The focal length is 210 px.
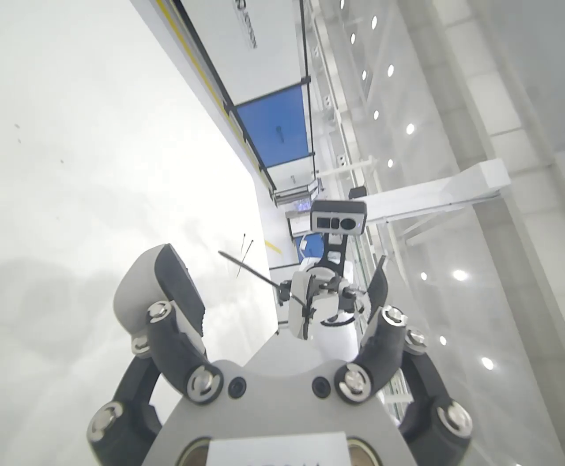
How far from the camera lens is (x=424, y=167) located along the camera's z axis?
11.066 feet

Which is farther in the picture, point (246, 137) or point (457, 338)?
point (457, 338)

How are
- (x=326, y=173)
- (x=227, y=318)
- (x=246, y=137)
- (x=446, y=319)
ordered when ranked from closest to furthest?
(x=227, y=318)
(x=246, y=137)
(x=446, y=319)
(x=326, y=173)

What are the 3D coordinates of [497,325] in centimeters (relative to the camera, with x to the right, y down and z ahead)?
(288.4, 104.5, 251.5)

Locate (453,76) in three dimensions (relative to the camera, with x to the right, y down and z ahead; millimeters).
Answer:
(2348, -2279, 2554)

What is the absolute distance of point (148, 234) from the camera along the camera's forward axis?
0.244 metres

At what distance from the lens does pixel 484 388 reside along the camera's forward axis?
2.737 meters

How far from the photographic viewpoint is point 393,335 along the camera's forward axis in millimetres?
70

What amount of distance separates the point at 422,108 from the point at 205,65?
331.0cm

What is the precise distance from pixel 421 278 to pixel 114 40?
495.3 centimetres

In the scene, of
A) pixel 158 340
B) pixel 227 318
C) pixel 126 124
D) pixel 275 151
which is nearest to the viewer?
pixel 158 340

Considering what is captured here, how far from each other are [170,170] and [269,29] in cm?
209.4

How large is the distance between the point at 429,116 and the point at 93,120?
4275 mm

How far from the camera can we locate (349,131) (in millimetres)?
4731

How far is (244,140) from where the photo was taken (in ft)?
9.381

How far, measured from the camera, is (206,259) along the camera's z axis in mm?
363

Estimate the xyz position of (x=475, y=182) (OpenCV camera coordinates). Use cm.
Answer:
(226.1, -73.4, 223.7)

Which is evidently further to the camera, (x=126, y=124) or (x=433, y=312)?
(x=433, y=312)

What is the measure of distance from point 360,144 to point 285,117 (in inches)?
117.23

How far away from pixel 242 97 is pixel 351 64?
13.162 feet

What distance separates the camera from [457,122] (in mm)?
2673

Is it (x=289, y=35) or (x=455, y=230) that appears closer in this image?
(x=289, y=35)

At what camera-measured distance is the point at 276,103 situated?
7.506 ft
